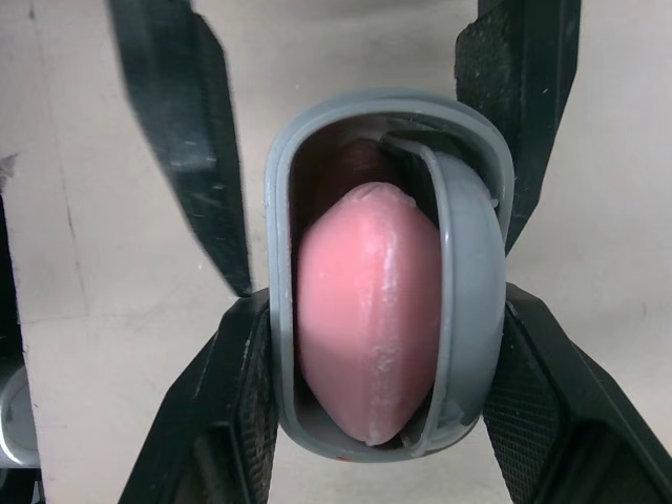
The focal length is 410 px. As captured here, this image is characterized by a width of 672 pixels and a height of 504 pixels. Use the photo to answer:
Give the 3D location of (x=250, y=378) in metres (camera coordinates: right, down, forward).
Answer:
(-0.013, 0.019, 0.062)

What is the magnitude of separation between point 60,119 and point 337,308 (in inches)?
7.20

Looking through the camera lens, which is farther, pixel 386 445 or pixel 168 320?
pixel 168 320

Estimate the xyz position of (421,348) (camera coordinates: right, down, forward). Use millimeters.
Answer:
(13, 14, 61)

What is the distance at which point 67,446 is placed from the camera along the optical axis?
6.89 inches

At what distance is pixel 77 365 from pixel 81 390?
0.01 meters

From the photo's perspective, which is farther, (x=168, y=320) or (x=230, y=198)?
(x=168, y=320)

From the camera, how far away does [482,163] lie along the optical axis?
0.232 ft

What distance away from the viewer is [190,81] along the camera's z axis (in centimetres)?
6.7

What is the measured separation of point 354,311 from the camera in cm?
6.1

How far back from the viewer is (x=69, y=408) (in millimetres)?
175

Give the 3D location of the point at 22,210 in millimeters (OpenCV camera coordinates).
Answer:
(-140, -19, 179)

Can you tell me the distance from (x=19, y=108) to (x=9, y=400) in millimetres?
187

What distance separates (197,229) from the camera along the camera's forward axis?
7.0cm

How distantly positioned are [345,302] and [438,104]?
0.118 feet

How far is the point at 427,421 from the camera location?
0.221 ft

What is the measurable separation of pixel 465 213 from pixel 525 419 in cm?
3.3

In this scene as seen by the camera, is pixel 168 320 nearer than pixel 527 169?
No

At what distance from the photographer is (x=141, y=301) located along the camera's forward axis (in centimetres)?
17.5

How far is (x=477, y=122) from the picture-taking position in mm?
69

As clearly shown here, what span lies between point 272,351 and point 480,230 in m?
0.04
